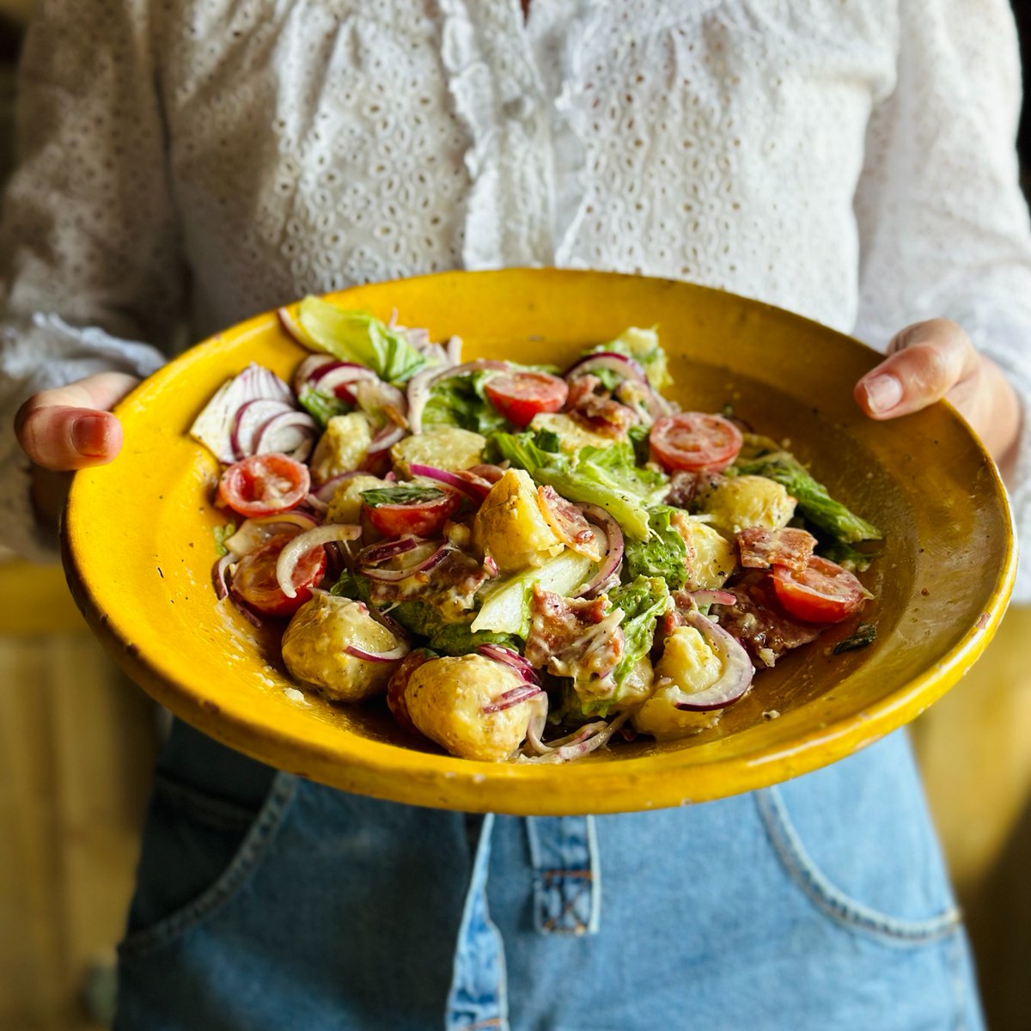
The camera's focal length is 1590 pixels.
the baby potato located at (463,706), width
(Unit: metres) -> Around 0.045 metres across.
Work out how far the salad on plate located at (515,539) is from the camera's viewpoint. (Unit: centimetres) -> 60.4 centimetres or so.
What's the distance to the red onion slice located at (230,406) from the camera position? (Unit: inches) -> That's 27.1 inches.
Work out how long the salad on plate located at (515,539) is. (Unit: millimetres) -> Roughly 282 millimetres at its longest.
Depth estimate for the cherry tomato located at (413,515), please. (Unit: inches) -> Roughly 24.8 inches.
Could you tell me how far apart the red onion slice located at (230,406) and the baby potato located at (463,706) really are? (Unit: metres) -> 0.204 metres or so.
